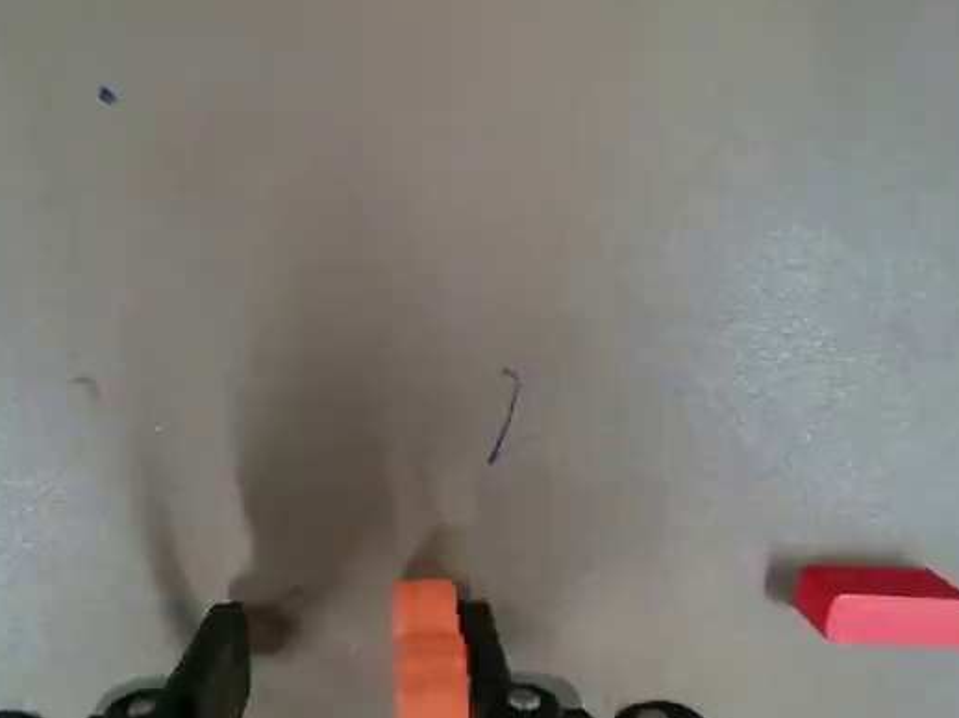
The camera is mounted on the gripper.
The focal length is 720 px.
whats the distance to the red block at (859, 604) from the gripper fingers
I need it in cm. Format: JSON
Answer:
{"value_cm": 10.6}
